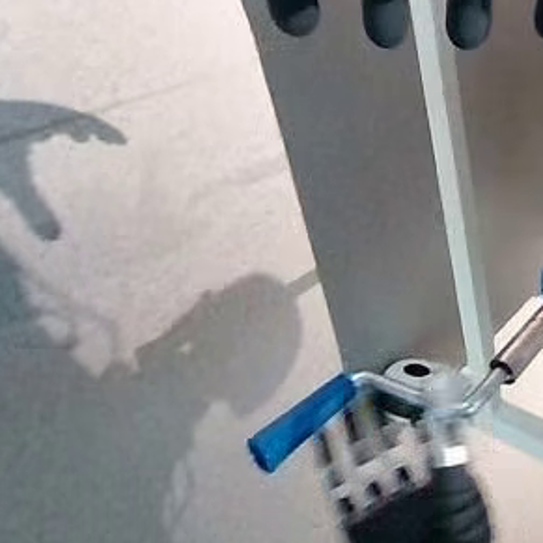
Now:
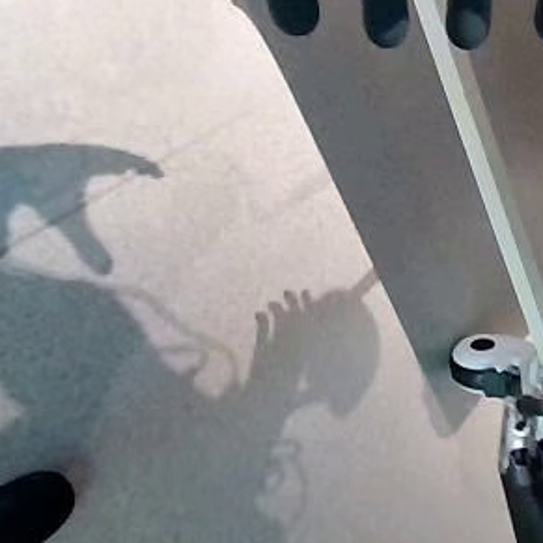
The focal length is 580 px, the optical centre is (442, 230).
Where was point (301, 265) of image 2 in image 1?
[237, 252]
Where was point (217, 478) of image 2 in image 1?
[99, 474]
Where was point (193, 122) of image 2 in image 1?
[146, 75]
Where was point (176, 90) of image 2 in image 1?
[134, 37]
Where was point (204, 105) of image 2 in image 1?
[162, 60]
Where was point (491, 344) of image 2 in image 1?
[426, 371]
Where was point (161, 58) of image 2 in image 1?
[124, 0]
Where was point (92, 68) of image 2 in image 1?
out of view
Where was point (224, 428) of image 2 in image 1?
[119, 418]
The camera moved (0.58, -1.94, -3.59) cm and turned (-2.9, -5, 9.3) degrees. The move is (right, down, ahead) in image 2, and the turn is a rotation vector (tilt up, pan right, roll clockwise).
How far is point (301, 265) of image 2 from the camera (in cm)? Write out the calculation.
Same point in image 1: (237, 252)
Lens distortion: small
Without the rotation = (237, 252) rotated by (2.9, 5, -9.3) degrees = (296, 250)
Disparity in y = 250 - 265 = -15 px
Pixels from centre = 250 - 230 = 20 px
Depth = (focal length * move down - pixels from centre * move ahead) / disparity = (580 * (-1.94) - 20 * (-3.59)) / (-15) = (-1125.2 - (-71.8)) / (-15) = -1053.4 / (-15) = 70.2 cm
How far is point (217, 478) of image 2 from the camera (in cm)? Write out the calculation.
Same point in image 1: (99, 474)
Lens distortion: small
Without the rotation = (99, 474) rotated by (2.9, 5, -9.3) degrees = (208, 475)
Disparity in x = 208 - 217 = -9 px, too small to triangulate
Depth: about 67.2 cm
